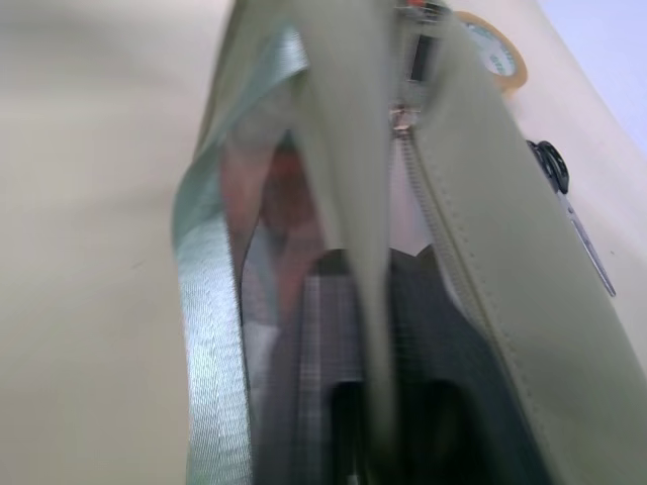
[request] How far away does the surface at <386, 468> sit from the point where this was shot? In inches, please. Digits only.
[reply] 2.5
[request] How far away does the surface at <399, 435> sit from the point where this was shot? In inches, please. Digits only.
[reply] 2.4
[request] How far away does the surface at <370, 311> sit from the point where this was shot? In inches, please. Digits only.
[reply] 2.6
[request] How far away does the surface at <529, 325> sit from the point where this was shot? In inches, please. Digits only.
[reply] 3.4
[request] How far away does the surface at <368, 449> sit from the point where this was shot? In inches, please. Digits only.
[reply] 2.4
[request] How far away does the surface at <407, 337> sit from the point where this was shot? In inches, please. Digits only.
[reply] 2.4
